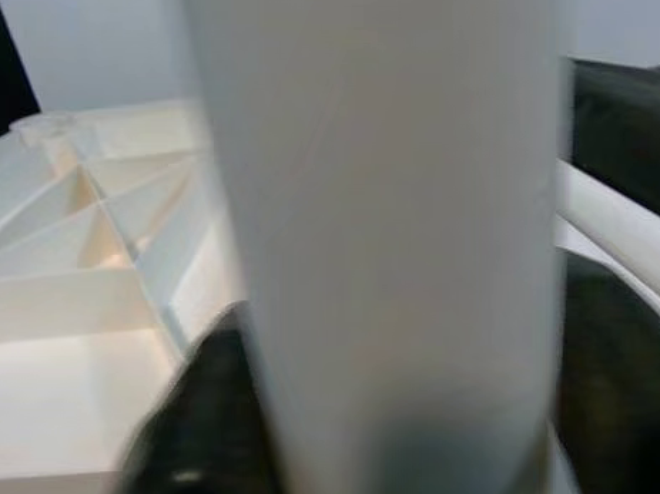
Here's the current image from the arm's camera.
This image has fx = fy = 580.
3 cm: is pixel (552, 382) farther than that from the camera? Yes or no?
yes
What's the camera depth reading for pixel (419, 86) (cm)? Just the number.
5.0
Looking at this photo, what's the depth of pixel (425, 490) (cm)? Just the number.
6.4
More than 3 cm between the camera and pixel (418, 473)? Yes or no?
yes
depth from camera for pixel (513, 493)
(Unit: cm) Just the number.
6.6
